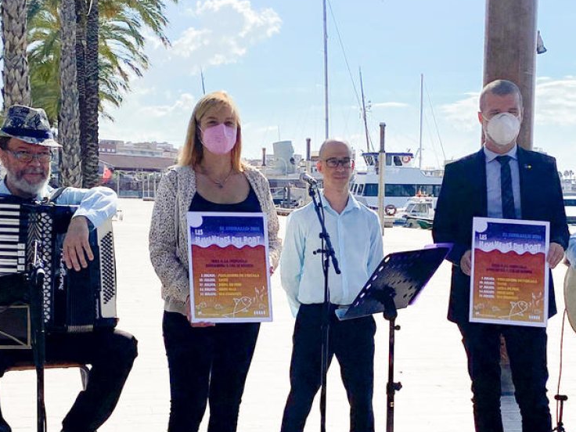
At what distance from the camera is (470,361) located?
403 cm

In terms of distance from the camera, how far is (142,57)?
109ft

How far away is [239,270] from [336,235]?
2.08 ft

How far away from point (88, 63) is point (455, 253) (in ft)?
63.6

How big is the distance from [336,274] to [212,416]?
37.5 inches

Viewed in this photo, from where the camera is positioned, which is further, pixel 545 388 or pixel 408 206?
pixel 408 206

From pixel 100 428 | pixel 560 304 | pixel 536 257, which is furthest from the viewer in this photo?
pixel 560 304

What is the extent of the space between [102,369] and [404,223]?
4250 cm

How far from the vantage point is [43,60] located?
31857 mm

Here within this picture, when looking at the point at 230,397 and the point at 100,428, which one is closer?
the point at 230,397

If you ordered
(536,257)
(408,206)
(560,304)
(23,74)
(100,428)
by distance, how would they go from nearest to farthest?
(536,257), (100,428), (560,304), (23,74), (408,206)

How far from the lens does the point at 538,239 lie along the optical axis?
3.75 metres

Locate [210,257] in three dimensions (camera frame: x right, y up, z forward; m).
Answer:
(-0.36, -0.20, 3.65)

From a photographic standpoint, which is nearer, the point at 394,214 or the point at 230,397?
the point at 230,397

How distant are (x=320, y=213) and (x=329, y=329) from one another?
63 centimetres

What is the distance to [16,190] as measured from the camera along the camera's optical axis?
4096 mm

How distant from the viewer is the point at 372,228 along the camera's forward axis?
4.14 m

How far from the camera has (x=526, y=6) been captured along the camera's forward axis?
608 centimetres

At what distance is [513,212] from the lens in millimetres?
3993

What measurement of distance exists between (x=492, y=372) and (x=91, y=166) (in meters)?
19.5

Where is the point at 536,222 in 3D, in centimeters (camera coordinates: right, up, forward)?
(123, -3, 373)

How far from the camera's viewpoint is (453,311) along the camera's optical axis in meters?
4.11

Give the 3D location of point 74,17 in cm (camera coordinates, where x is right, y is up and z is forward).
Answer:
(-534, 498, 1957)
